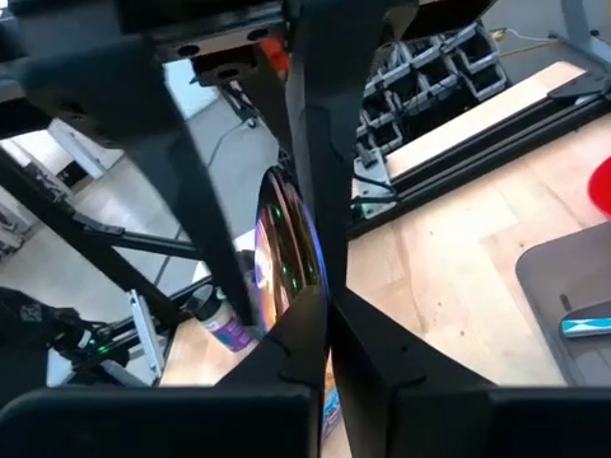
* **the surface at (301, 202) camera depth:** 113 mm
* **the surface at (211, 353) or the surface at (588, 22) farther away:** The surface at (588, 22)
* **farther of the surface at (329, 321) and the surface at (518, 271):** The surface at (518, 271)
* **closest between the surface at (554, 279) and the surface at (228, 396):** The surface at (228, 396)
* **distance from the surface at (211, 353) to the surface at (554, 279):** 462 mm
